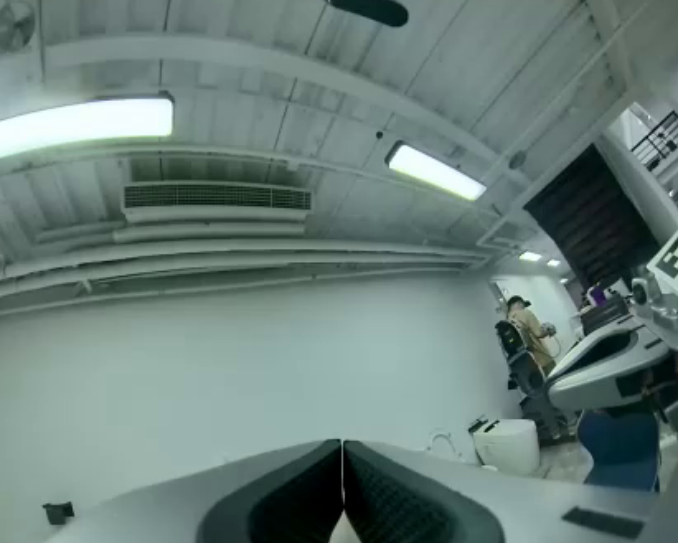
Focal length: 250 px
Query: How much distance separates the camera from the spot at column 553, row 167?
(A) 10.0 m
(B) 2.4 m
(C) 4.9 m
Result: B
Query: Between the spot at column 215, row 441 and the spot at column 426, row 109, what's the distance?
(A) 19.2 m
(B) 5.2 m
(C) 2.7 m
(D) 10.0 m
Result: C
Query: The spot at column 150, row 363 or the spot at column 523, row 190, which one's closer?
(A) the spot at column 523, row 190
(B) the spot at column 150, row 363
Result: B
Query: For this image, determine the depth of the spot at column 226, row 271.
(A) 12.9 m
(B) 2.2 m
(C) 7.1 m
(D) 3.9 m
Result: B
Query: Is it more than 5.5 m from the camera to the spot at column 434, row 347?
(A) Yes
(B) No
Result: B
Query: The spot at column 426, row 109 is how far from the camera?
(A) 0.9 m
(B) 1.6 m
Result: B
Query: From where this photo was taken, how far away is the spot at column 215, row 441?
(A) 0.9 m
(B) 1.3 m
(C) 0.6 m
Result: B
